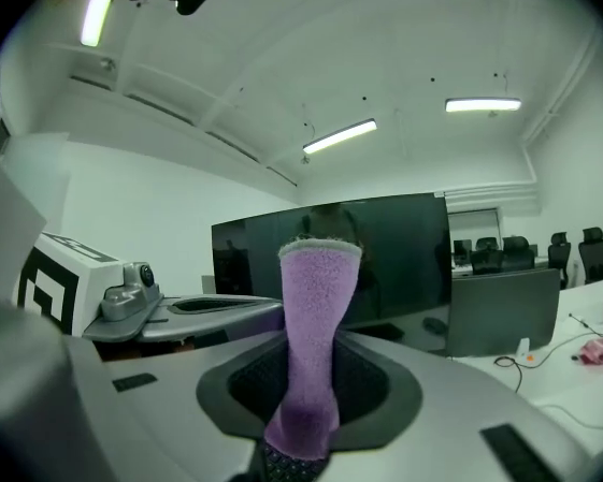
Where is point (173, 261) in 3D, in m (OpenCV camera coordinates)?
(-1.685, 0.246, 1.831)

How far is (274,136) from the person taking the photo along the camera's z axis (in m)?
2.90

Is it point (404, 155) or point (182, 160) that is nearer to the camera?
point (182, 160)

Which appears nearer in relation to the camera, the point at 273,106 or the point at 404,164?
the point at 273,106

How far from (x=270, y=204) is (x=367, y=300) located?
132.17 inches

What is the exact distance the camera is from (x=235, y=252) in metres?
0.43

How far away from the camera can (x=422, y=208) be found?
0.927 feet

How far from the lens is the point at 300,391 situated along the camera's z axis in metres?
0.08

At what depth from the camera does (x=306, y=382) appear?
0.259ft

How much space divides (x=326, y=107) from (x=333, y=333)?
10.130 feet

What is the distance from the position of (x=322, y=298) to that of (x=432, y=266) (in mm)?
309

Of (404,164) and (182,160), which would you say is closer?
(182,160)

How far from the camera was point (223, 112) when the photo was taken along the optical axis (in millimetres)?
2216

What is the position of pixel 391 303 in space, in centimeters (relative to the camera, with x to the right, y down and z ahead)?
(18.7, 12.8, 29.3)

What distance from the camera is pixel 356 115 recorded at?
2.29 meters

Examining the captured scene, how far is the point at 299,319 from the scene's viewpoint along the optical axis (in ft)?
0.30

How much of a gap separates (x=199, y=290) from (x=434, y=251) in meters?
2.53

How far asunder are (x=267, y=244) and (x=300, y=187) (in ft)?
13.73

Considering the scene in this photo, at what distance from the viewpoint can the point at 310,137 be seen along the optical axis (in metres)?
2.77

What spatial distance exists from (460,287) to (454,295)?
0.03 m

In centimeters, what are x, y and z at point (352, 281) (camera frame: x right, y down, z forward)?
(3.3, 2.7, 10.0)

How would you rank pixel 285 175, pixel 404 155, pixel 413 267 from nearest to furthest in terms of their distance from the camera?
pixel 413 267 → pixel 404 155 → pixel 285 175

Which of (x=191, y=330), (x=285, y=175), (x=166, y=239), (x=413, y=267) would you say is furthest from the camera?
(x=285, y=175)
